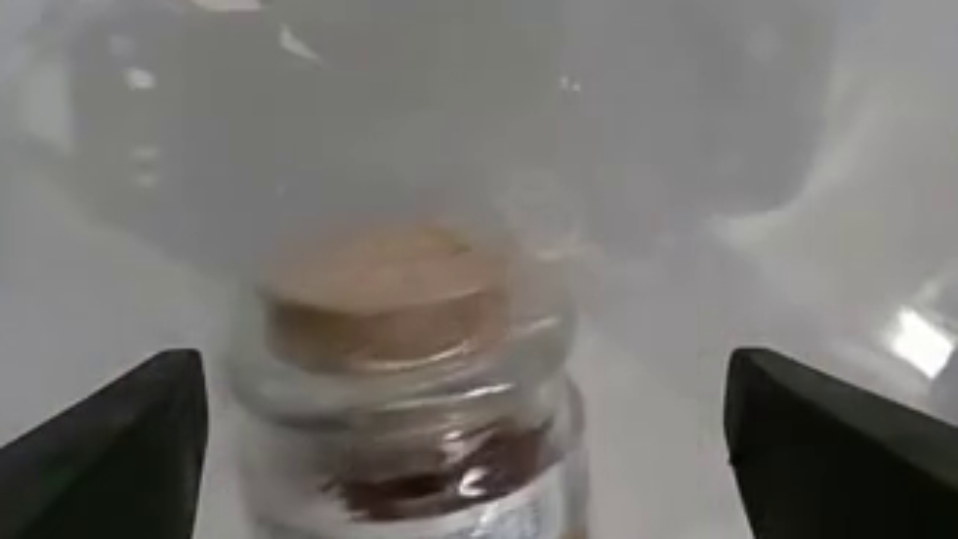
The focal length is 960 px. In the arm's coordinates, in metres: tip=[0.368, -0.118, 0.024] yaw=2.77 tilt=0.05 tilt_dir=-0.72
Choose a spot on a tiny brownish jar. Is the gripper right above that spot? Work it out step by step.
Tiny brownish jar: at (353, 414)
Spot straight below the gripper: (479, 386)
Gap right in the picture: about -0.013 m
Gap up in the picture: about 0.001 m
Picture right, in the arm's axes = (cos(yaw), sin(yaw)) = (cos(2.77), sin(2.77)) = (-0.932, 0.363)
Picture up, in the arm's axes = (-sin(yaw), cos(yaw)) = (-0.363, -0.932)
Move = gap right * picture right + gap up * picture up = -0.013 * (-0.932, 0.363) + 0.001 * (-0.363, -0.932) = (0.012, -0.006) m
Goal = tip + move = (0.368, -0.118) + (0.012, -0.006) = (0.380, -0.124) m
Length of the move = sqrt(0.012^2 + (-0.006)^2) = 0.013 m
Lined up (within 0.02 m)? 0.013 < 0.02, so yes
